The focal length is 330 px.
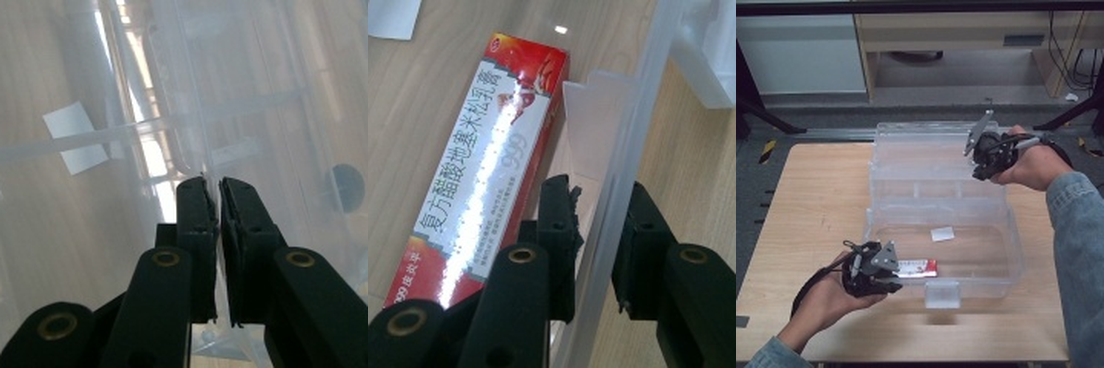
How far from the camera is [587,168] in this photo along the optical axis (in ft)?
0.549

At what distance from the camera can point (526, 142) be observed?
15.0cm

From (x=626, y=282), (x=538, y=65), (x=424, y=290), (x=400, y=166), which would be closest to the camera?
(x=626, y=282)

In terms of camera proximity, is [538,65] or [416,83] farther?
[416,83]

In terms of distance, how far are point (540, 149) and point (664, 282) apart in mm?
96

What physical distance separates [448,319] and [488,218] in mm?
83

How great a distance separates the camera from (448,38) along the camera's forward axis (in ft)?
0.646

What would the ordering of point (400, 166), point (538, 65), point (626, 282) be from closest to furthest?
point (626, 282), point (538, 65), point (400, 166)

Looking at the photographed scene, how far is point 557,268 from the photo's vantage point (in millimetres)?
78

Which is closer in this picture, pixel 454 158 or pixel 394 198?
pixel 454 158

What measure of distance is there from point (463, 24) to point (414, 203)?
11.1 cm

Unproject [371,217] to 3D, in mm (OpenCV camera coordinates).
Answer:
(-95, 17, 175)

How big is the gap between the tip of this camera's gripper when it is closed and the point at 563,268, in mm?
38

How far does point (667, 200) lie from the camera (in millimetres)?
168

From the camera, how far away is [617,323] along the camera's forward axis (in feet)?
0.511

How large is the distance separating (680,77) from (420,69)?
0.486 feet

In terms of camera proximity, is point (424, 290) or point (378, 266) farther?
point (378, 266)

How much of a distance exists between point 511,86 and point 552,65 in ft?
0.074

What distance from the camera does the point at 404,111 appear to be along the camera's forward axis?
0.188 metres

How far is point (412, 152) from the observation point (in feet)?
0.596

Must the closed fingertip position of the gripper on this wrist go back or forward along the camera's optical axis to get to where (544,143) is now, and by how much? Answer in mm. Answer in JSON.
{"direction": "forward", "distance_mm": 51}

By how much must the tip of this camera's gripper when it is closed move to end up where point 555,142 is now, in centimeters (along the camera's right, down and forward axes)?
(-0.9, -2.9, 6.3)

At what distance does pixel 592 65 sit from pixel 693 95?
5.8 cm

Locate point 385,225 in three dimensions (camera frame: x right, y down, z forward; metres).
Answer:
(-0.087, 0.022, 0.173)

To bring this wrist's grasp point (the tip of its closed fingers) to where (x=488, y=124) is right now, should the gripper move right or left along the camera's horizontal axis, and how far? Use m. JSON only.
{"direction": "left", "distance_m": 0.041}

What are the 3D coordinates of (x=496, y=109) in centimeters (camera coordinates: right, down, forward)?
(-2.6, -3.5, 15.5)

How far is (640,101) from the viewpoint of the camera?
84mm
